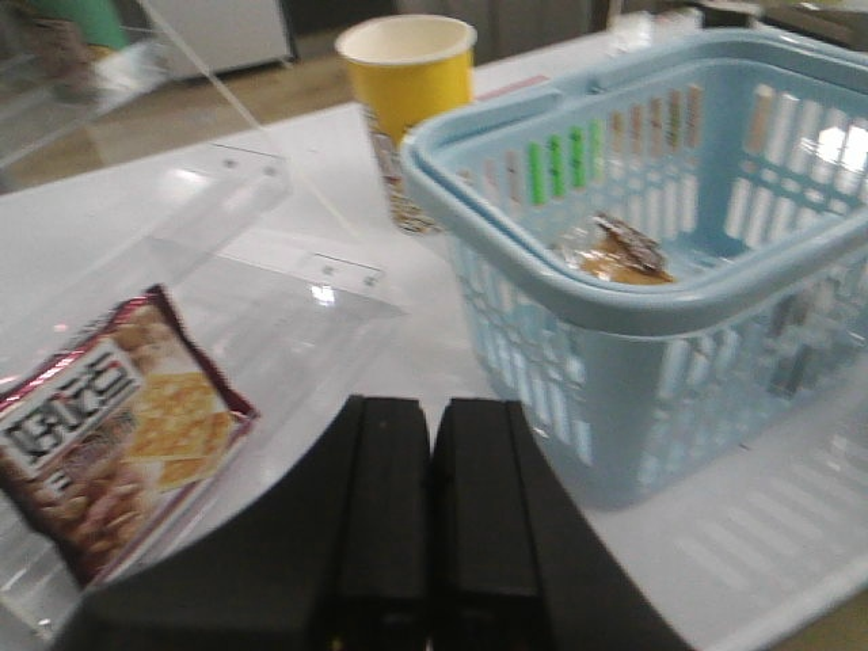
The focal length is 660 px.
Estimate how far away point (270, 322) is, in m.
0.589
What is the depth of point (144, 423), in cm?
40.6
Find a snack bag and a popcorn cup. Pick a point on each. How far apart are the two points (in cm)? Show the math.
Snack bag: at (128, 419), depth ≈ 39.8 cm
Popcorn cup: at (408, 61), depth ≈ 55.1 cm
Difference across the image ≈ 31.1 cm
Depth difference = 55.1 − 39.8 = 15.3 cm
Distance = √(difference across the image² + depth difference²) = √(31.1² + 15.3²) = 34.7 cm
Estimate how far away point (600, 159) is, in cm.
49.9
